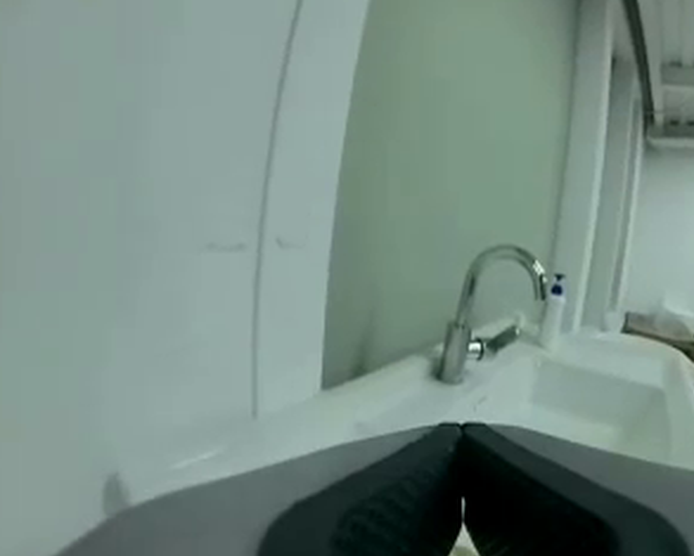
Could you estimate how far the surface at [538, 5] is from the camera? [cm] It's roughly 107.0 cm from the lens.
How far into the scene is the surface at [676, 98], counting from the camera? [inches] It's about 106.4 in away.
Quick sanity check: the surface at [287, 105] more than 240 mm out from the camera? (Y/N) Y
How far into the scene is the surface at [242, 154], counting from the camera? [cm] It's about 35.8 cm away.
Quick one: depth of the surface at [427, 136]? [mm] 773 mm.
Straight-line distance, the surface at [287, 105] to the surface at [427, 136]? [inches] Roughly 19.3 in.
